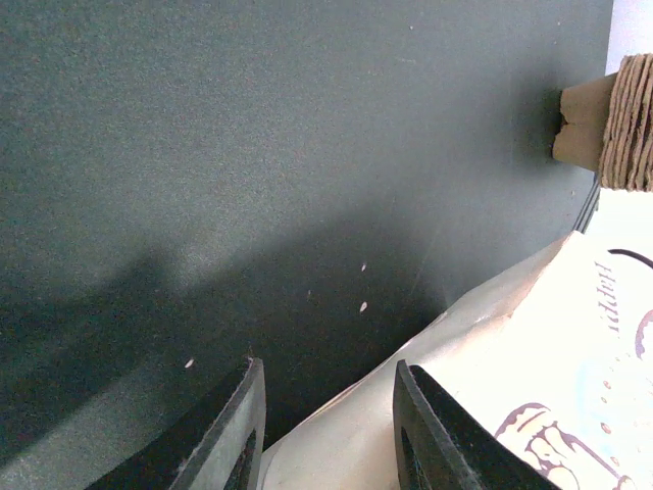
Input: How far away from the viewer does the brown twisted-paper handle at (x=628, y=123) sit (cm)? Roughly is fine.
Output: about 30 cm
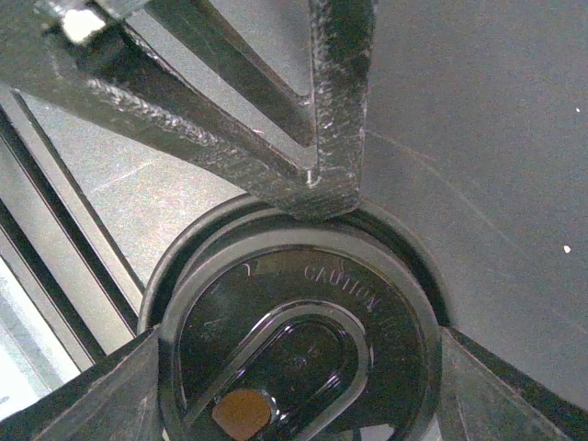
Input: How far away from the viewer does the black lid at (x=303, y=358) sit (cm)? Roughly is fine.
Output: about 9 cm
